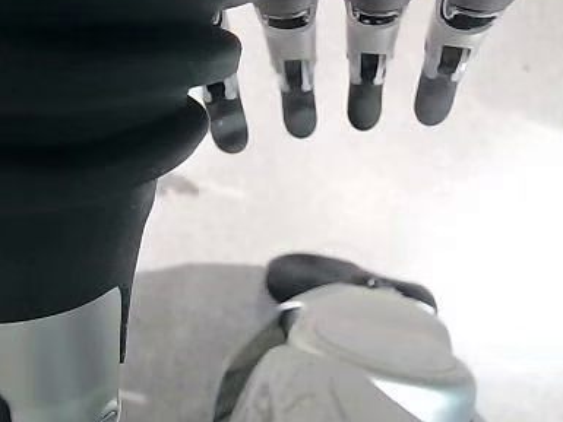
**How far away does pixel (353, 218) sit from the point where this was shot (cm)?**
50.6

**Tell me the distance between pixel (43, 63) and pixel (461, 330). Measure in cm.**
50.9

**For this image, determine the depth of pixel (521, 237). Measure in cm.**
47.2

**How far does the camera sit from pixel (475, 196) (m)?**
0.483

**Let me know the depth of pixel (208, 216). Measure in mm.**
532

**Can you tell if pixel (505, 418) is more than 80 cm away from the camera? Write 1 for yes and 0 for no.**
0

